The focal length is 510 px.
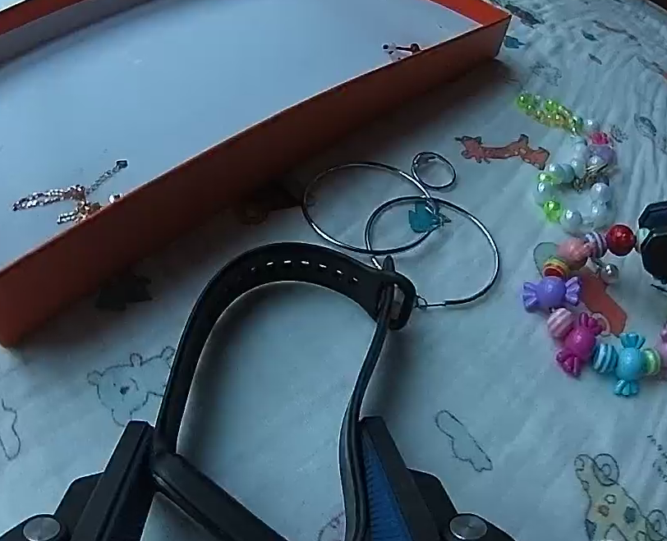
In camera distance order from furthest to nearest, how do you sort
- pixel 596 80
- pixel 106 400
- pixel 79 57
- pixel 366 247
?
pixel 596 80, pixel 79 57, pixel 366 247, pixel 106 400

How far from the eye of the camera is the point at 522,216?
7.66 inches

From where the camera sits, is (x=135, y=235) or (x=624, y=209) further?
(x=624, y=209)

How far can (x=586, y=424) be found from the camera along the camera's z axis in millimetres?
142

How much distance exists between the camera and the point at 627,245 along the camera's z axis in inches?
6.53

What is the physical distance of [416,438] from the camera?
13.3 cm

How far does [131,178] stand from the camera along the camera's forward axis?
0.581ft

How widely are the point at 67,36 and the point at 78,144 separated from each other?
0.369 ft

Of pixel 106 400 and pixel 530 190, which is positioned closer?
pixel 106 400

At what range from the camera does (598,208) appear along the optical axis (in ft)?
0.659

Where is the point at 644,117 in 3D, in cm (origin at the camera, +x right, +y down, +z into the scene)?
(20.5, -10.0, 27.3)

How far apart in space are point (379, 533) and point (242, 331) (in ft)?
0.242

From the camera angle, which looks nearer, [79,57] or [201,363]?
[201,363]

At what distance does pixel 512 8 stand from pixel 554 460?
34.3cm

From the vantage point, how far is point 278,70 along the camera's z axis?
0.762 ft

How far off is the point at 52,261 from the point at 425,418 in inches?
4.48

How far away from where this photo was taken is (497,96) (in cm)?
24.9

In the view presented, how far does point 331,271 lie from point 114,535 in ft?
0.319

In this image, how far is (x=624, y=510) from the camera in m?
0.125

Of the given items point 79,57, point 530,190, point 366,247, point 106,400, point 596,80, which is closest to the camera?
point 106,400

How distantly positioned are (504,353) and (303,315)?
66 millimetres

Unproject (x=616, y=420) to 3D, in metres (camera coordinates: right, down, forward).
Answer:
(0.095, 0.047, 0.143)

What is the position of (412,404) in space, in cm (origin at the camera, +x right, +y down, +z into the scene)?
(2.3, 3.8, 13.9)
